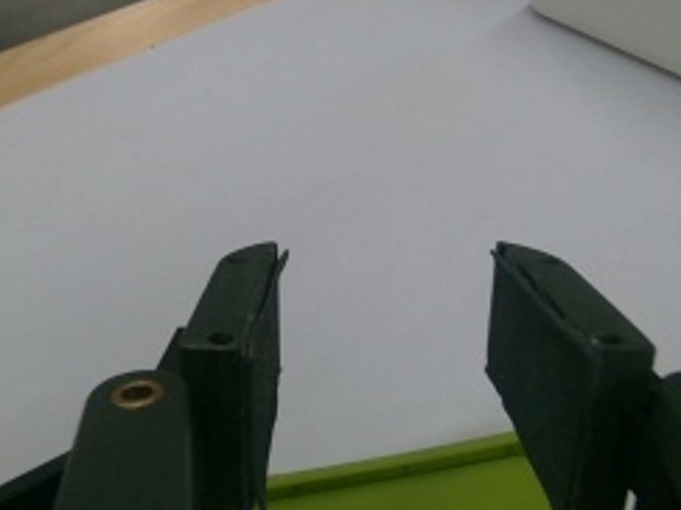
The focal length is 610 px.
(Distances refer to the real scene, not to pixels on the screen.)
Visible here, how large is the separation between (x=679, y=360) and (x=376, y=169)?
0.466 feet

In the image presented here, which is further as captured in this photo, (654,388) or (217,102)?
(217,102)

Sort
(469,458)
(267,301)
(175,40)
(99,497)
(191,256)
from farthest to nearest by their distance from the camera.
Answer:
1. (175,40)
2. (191,256)
3. (469,458)
4. (267,301)
5. (99,497)

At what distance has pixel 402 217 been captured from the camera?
0.847ft

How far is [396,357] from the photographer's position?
0.696 feet

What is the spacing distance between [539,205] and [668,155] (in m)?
0.075

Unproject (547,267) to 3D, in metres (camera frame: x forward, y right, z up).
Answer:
(0.095, 0.032, -0.002)

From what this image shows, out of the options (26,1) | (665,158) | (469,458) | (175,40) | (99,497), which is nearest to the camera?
(99,497)

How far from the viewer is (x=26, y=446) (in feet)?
0.618

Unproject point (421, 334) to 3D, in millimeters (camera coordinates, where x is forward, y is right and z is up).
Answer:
(219, 29, -29)

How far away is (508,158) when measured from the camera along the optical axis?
11.17 inches

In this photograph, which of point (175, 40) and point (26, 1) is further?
point (26, 1)

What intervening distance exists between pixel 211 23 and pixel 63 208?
0.544 feet

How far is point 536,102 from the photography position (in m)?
0.314

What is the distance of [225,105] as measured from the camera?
1.020 ft

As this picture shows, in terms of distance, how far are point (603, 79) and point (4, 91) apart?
0.339 metres

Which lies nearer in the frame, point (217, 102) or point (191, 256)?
point (191, 256)

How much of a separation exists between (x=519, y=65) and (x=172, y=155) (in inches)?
7.63

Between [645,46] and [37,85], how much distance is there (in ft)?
1.125

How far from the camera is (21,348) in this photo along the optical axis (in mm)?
213

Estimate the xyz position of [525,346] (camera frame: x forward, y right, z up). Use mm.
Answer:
(92, 28, -14)

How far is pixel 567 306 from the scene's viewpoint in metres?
0.084

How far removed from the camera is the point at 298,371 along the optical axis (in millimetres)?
208
